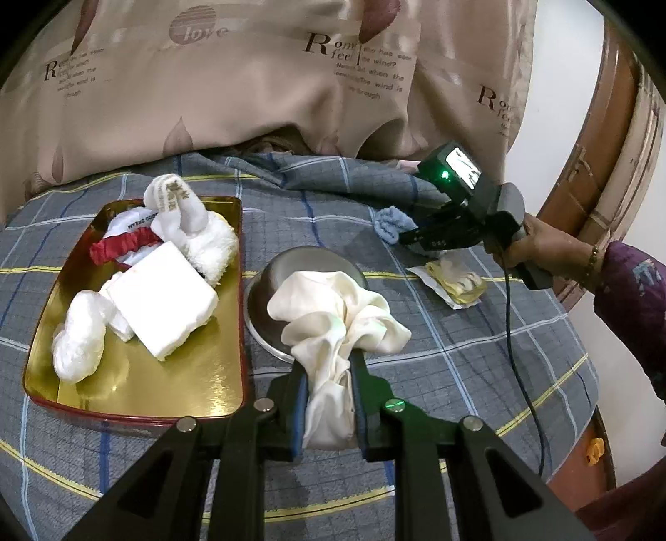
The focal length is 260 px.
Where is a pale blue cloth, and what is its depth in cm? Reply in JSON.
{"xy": [391, 227], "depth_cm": 35.0}
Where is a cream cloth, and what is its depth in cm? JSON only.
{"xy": [337, 316], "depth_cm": 12.3}
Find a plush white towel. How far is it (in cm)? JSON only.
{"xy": [212, 254], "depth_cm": 20.8}
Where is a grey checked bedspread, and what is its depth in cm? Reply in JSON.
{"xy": [458, 366], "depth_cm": 23.2}
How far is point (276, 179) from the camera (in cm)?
37.0
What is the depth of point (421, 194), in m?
0.373
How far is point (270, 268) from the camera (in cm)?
21.3
